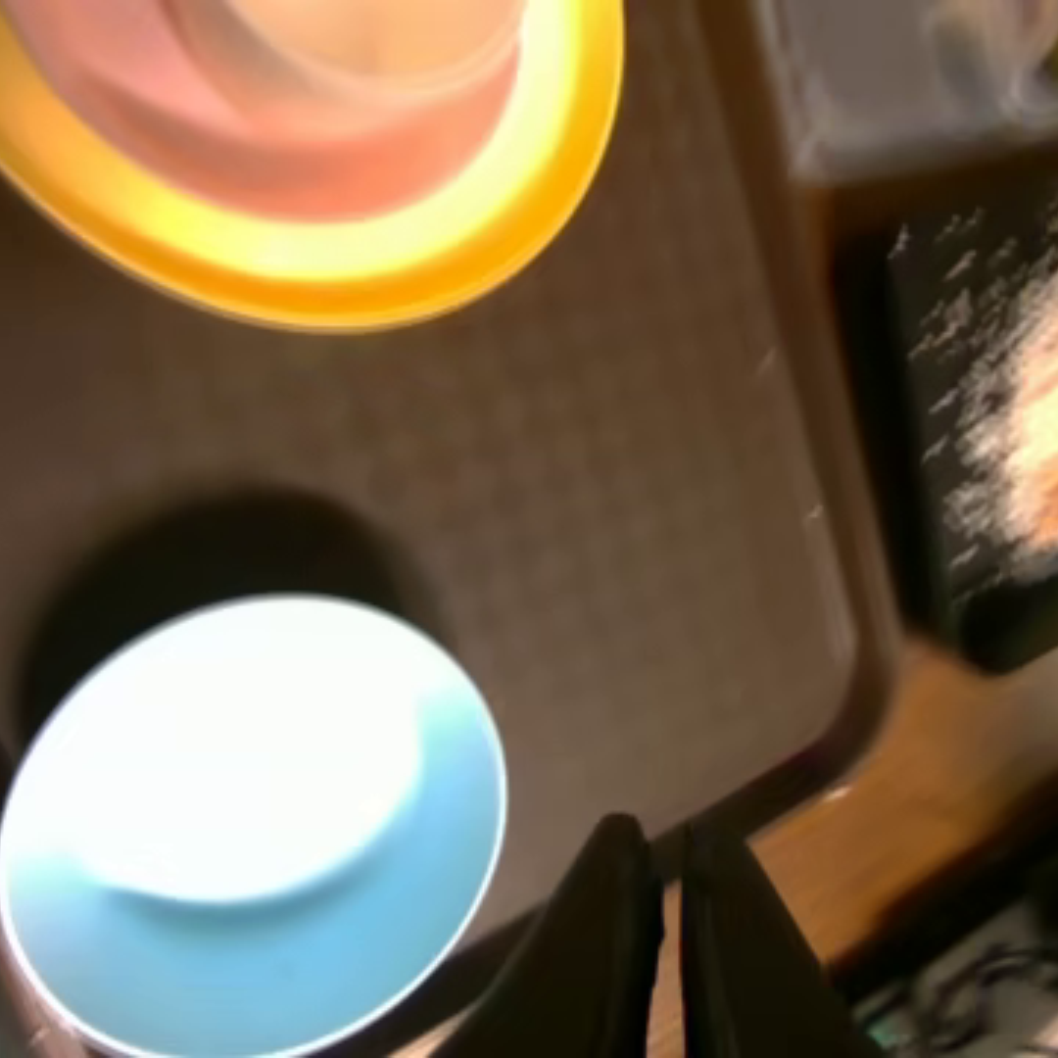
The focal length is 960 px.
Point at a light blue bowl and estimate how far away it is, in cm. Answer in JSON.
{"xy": [251, 824], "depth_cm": 27.5}
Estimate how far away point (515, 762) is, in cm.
31.6
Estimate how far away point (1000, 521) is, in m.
0.416
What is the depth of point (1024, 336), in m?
0.414
